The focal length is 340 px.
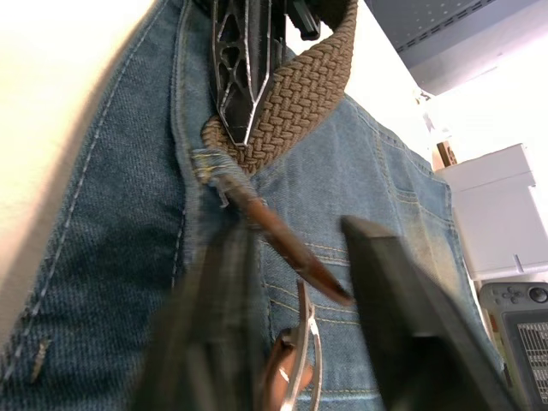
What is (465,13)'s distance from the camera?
628 mm

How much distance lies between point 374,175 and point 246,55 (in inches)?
7.99

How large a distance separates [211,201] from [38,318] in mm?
58

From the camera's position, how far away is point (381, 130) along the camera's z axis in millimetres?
363

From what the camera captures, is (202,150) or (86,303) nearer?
(86,303)

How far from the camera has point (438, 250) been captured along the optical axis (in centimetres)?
40.4

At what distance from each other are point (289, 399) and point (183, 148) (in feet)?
0.293

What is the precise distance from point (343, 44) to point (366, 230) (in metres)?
0.100

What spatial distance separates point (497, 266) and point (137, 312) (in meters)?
0.529

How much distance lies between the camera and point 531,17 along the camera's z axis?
2.199 feet

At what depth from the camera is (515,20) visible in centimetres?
68.1

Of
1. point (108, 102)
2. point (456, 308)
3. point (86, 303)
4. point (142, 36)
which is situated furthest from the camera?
point (142, 36)

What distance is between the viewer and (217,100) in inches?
5.45

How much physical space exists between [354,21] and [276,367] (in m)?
0.148

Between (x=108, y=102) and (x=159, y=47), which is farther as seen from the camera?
(x=159, y=47)

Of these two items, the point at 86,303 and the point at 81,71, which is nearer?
the point at 86,303

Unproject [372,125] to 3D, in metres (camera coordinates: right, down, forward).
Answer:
(0.101, -0.081, 0.344)

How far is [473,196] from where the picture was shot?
19.49 inches

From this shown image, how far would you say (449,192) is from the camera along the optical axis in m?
0.500

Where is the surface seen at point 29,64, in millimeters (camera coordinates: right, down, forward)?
(-78, -45, 108)

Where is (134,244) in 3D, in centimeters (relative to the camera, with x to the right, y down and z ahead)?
(-4.3, 1.2, 10.6)

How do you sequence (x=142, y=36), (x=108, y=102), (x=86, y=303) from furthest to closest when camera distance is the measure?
(x=142, y=36) → (x=108, y=102) → (x=86, y=303)

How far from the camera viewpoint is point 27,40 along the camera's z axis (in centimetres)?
10.9
